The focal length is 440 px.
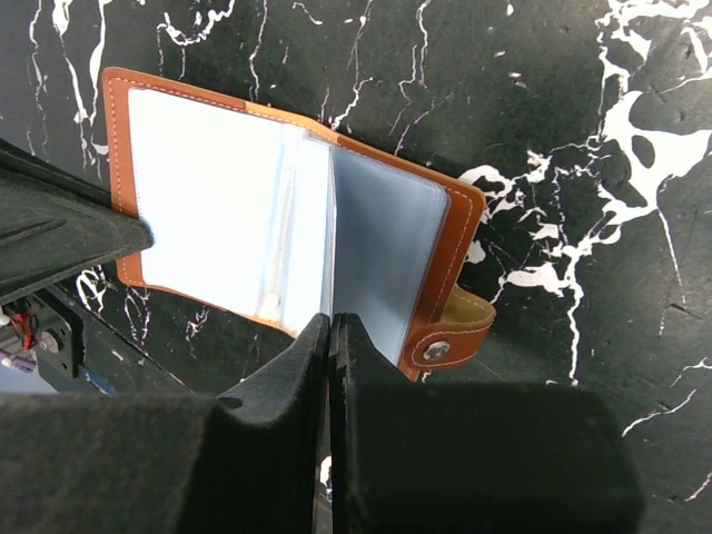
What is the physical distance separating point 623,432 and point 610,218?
0.399ft

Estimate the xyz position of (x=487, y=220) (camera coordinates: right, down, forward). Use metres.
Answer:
(0.046, -0.018, 0.153)

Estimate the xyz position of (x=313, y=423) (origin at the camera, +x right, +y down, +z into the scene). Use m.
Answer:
(-0.009, 0.033, 0.095)

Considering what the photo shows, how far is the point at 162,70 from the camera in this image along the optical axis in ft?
0.64

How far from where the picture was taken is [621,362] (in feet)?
0.49

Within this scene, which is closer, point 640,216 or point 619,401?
point 640,216

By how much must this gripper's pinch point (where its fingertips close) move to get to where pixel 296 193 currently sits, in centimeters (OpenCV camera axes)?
(-1.6, -4.8, 2.7)

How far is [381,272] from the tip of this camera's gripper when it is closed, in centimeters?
2.3

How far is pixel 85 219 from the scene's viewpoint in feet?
0.61

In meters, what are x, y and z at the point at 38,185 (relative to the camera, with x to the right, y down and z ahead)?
(-0.129, -0.035, 0.175)

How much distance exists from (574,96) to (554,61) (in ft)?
0.04

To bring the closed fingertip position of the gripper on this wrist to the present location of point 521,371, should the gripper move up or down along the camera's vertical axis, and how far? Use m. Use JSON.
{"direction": "down", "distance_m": 0.022}

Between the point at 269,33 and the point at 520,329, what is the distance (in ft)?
0.48

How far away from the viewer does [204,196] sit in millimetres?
187

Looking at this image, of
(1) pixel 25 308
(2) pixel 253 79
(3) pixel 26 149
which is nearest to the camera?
(2) pixel 253 79

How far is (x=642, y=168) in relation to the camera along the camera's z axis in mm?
126

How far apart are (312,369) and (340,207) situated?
0.07 metres

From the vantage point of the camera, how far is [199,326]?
0.25m

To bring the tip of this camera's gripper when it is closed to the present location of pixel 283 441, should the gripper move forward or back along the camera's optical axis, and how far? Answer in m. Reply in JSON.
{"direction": "back", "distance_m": 0.092}

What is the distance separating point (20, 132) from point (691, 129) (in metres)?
0.33

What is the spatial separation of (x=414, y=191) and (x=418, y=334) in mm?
48

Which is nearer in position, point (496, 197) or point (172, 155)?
point (496, 197)

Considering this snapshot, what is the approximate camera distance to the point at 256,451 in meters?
0.05

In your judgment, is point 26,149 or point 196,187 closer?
point 196,187

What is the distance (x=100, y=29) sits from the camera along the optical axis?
0.663 ft

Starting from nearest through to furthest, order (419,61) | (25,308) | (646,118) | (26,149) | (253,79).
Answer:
(646,118)
(419,61)
(253,79)
(26,149)
(25,308)

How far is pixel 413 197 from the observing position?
0.14 metres
